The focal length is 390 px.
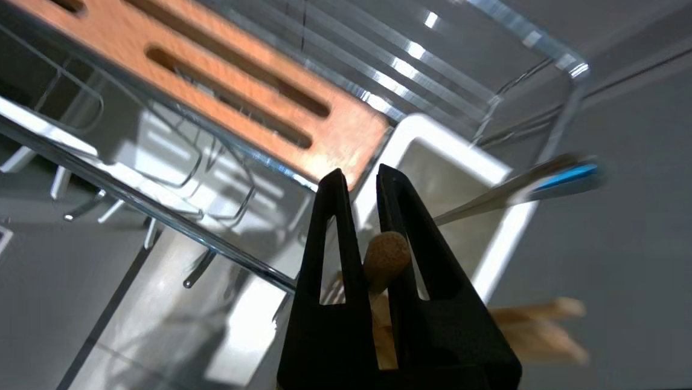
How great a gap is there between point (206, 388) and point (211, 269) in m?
0.225

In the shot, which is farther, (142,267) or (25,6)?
(142,267)

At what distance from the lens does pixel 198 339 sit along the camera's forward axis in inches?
28.53

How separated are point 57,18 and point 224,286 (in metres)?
0.593

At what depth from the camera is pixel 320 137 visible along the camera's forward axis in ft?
0.711

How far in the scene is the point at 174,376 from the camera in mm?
719

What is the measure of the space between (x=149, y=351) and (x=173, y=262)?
0.173 meters

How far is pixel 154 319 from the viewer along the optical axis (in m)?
0.715

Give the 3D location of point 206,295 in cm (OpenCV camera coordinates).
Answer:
(-26.1, 18.9, 72.5)

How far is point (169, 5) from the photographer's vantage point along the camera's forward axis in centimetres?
20.7

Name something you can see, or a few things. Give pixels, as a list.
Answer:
- white utensil holder [496, 256]
- silver utensil handle [517, 188]

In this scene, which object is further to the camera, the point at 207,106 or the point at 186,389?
the point at 186,389

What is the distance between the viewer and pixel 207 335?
726mm

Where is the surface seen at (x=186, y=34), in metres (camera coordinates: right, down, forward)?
(-0.087, -0.086, 0.212)

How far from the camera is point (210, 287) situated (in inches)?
28.54

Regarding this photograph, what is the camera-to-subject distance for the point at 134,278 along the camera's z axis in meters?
0.709

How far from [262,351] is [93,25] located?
0.657 meters
